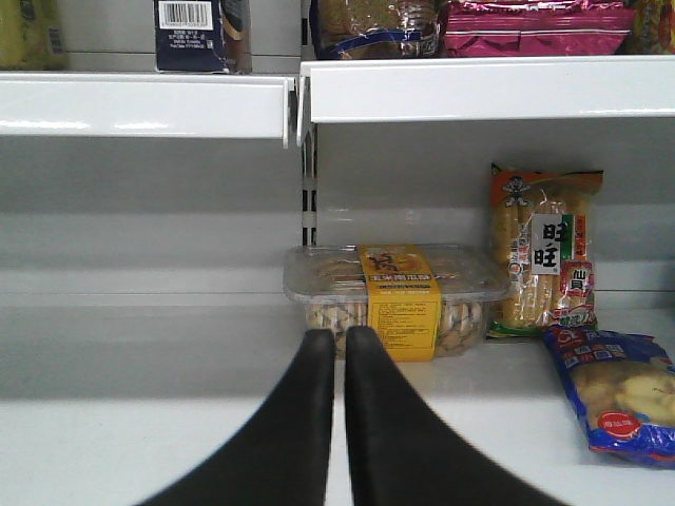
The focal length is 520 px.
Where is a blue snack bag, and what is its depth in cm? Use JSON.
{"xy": [616, 390], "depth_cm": 45.6}
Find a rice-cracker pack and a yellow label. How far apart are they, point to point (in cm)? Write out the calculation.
Rice-cracker pack: pixel (542, 253), depth ≈ 60.2 cm
Yellow label: pixel (399, 302), depth ≈ 51.9 cm
Offset across the image ≈ 18.0 cm
Depth offset = 60.2 - 51.9 = 8.3 cm
Total distance = √(offset across the image² + depth offset²) = √(18.0² + 8.3²) = 19.8 cm
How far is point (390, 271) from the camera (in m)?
0.562
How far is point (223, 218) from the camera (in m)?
0.658
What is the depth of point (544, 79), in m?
0.266
